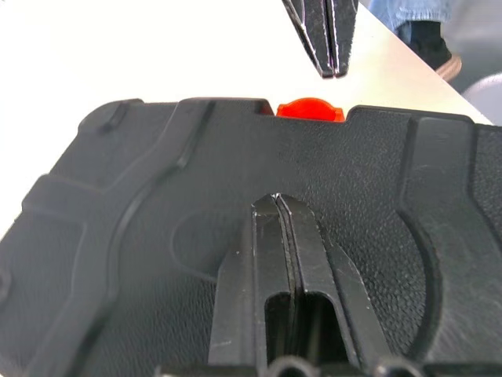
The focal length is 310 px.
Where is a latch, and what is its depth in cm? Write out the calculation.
Position in the image: (310, 108)
Edges: (278, 106), (342, 111)
Apparent size = √((342 - 278)² + (111 - 106)²) = 64 px
Actual size ≈ 3.2 cm
Distance = focal length × actual size / apparent size = 310 × 3.2 / 64 = 15.5 cm
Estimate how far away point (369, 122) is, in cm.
12.1
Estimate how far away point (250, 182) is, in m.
0.119
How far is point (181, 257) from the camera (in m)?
0.108
